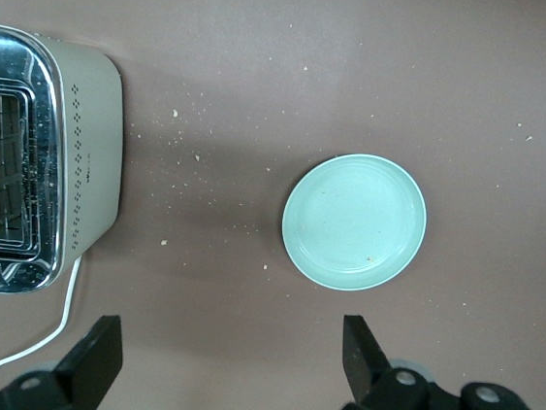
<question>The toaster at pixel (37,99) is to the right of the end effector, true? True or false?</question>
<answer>false</answer>
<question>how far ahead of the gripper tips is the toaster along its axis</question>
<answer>6.4 in</answer>
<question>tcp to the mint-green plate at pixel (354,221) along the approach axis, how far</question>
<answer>14.4 in</answer>
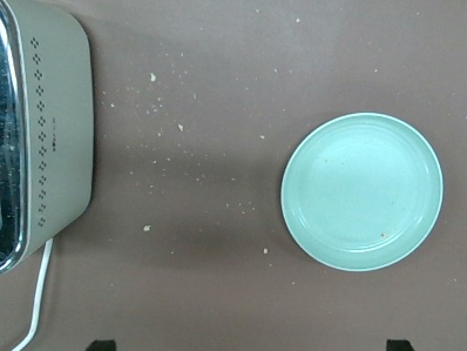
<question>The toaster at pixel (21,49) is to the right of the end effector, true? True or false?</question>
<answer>false</answer>
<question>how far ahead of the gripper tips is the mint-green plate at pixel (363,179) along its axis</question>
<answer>15.8 in</answer>
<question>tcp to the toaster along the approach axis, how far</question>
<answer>8.2 in</answer>
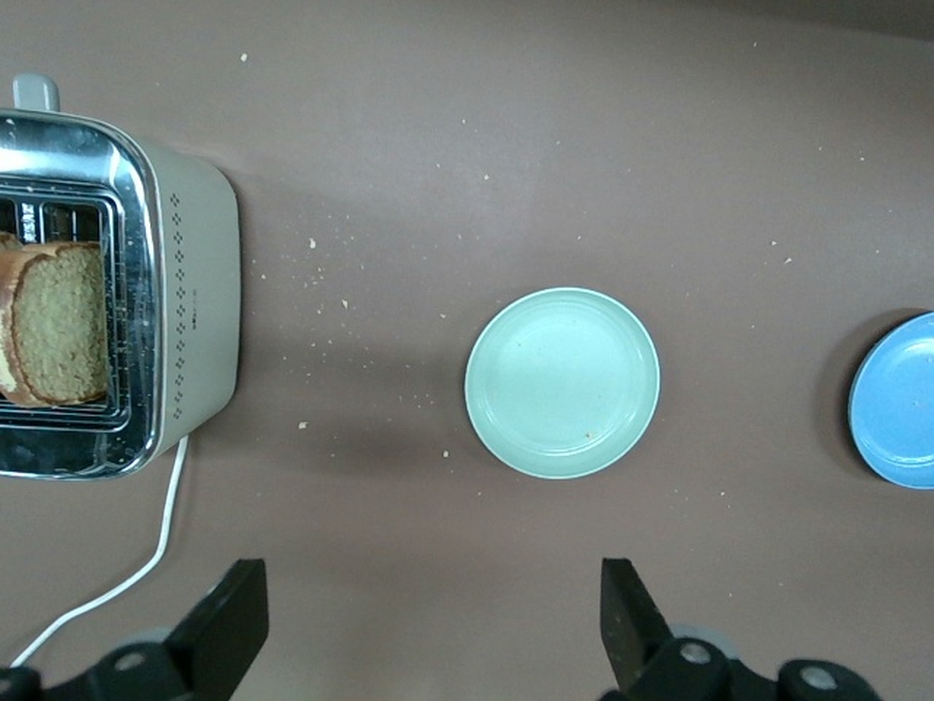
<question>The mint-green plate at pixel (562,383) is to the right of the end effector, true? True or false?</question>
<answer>true</answer>
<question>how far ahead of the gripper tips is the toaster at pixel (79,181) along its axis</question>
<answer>8.2 in</answer>
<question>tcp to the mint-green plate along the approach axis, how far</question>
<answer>16.6 in</answer>
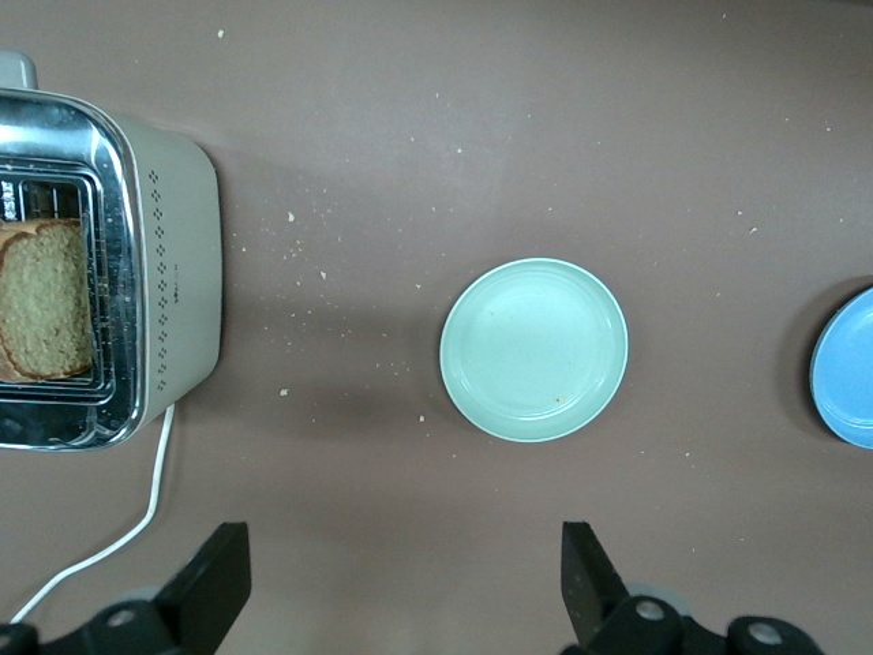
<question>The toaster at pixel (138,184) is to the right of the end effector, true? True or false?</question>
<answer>false</answer>
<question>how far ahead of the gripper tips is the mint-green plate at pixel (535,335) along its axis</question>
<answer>15.8 in</answer>
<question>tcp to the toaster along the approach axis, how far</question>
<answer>8.1 in</answer>
